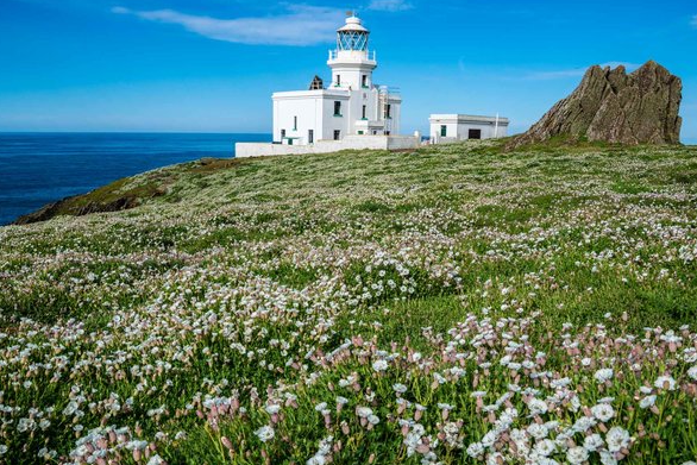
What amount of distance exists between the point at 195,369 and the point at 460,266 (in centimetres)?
612

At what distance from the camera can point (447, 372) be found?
491cm

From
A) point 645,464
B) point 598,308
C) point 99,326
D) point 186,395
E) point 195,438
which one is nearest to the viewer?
point 645,464

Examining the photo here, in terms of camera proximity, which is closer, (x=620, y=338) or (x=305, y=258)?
(x=620, y=338)

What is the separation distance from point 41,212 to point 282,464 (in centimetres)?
6229

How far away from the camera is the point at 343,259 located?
1165 centimetres

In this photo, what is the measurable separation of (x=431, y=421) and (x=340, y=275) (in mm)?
6304

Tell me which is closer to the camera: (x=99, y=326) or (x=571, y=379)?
(x=571, y=379)

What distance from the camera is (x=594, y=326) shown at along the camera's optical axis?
722 centimetres

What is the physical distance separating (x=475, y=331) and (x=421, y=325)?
1.40 metres

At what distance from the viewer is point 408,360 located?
544 centimetres

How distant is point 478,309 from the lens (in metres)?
8.39

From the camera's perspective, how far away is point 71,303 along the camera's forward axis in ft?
36.8

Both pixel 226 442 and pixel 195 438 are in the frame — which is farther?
pixel 195 438

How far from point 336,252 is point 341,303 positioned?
11.6ft

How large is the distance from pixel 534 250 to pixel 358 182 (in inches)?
1157

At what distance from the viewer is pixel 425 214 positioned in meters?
19.5

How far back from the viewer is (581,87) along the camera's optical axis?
64161 mm

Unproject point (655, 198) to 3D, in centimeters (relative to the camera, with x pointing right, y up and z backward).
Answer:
(1134, 127, -1971)

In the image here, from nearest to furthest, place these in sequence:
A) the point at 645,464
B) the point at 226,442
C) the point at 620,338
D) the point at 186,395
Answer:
the point at 645,464 → the point at 226,442 → the point at 620,338 → the point at 186,395

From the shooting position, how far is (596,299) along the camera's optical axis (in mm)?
8387

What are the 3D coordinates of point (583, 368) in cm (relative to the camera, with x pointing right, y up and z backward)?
(220, -127, -498)

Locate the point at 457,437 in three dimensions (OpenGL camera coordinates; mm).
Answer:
(803, -1509, -3940)
